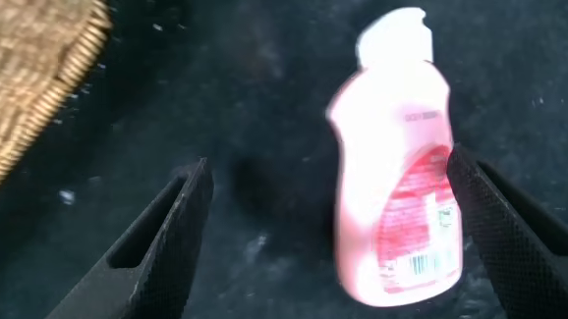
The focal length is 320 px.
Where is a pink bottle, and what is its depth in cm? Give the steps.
Pixel: (398, 212)
Opposite edges: (341, 160), (448, 154)
Apparent span = sqrt((448 - 341)**2 + (160 - 154)**2) = 107 px
Physical span ~ 4.1 cm
Distance from the camera = focal length * physical span / apparent span = 320 * 4.1 / 107 = 12.3 cm
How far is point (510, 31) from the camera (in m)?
0.145
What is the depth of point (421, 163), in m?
0.118
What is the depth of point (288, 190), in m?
0.148
